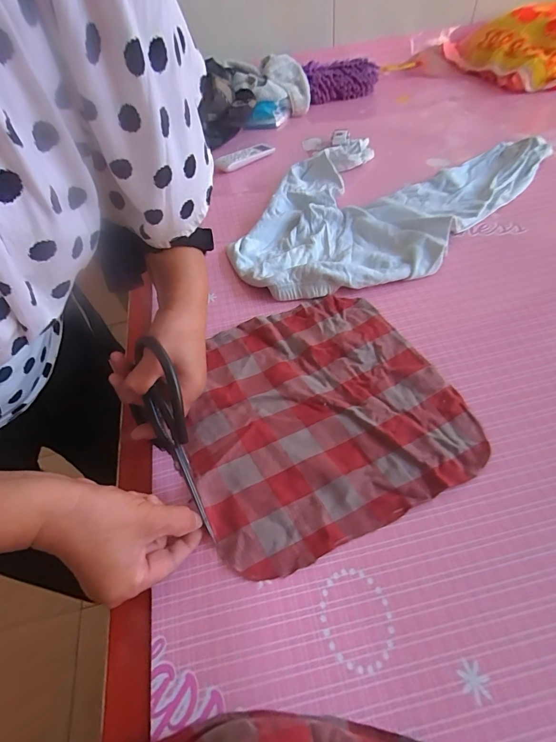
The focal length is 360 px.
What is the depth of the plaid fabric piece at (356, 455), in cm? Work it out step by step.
Opposite edges: (214, 543), (470, 410)
True size ≈ 30.9 cm
Size in the image = √((470 − 214)² + (543 − 410)²) = 288 px
Depth = focal length × true size / size in the image = 360 × 30.9 / 288 = 38.6 cm
